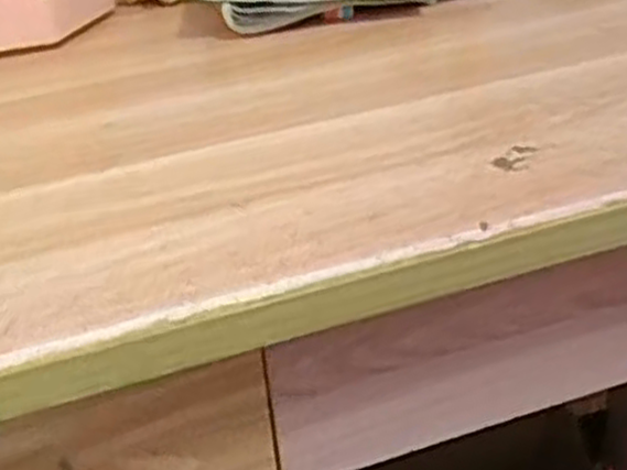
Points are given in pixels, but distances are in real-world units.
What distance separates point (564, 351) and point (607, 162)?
11.2 cm

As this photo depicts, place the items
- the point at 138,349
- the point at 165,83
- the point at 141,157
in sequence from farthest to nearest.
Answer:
the point at 165,83 → the point at 141,157 → the point at 138,349

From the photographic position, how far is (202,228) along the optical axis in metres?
0.40

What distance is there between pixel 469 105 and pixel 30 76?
1.056 feet

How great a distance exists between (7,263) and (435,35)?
0.36 metres

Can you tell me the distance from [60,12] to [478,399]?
1.489ft

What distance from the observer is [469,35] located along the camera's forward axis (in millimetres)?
612

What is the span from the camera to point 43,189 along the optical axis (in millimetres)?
450

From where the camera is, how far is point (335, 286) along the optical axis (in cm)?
35.2

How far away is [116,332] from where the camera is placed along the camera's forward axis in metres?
0.33

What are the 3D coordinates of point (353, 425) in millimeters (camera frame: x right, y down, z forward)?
(21, 101, 448)

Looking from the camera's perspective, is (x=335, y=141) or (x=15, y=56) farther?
(x=15, y=56)

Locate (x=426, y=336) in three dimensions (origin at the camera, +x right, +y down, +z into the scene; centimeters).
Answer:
(5.7, 5.1, 43.2)

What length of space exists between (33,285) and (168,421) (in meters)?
0.09

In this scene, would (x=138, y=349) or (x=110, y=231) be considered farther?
(x=110, y=231)

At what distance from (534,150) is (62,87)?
0.33 meters

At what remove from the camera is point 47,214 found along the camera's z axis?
42.6 centimetres

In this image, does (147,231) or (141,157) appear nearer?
(147,231)

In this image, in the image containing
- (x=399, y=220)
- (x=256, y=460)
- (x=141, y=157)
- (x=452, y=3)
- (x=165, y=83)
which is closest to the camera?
(x=399, y=220)

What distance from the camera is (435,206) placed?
401 mm

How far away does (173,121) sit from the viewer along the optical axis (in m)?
0.52

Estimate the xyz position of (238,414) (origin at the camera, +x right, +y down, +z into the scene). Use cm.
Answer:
(-3.7, 8.8, 41.3)

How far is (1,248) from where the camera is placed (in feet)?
1.32
